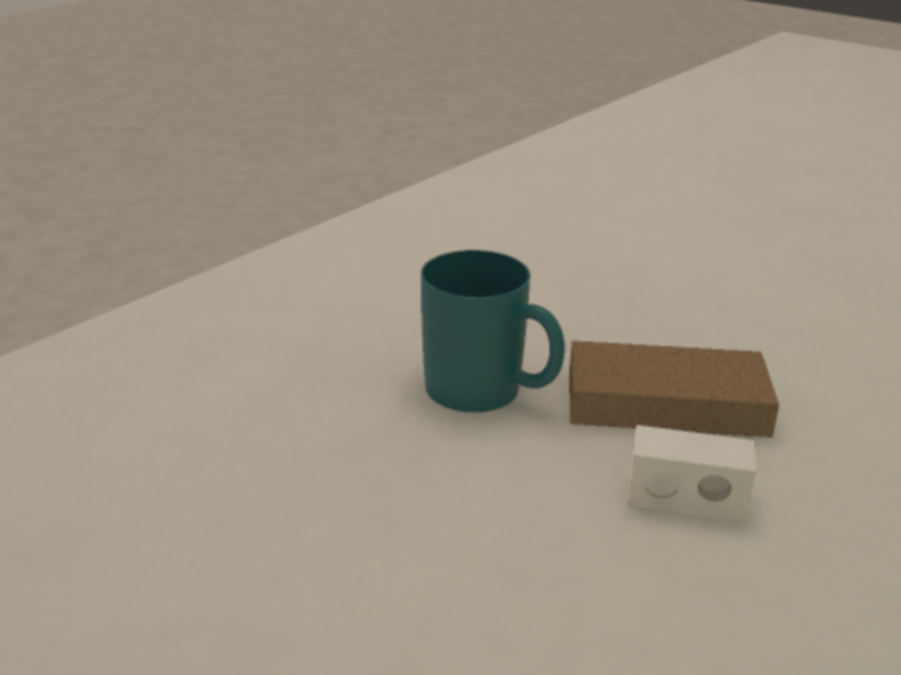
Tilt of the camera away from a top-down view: 60°
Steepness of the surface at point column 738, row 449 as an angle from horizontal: 0°
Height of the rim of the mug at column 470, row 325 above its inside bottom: 3 in
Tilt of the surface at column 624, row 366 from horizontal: 0°
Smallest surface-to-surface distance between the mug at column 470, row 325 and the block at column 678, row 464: 3 in
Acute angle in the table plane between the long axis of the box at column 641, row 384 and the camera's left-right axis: 5°
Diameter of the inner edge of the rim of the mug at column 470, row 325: 3 in
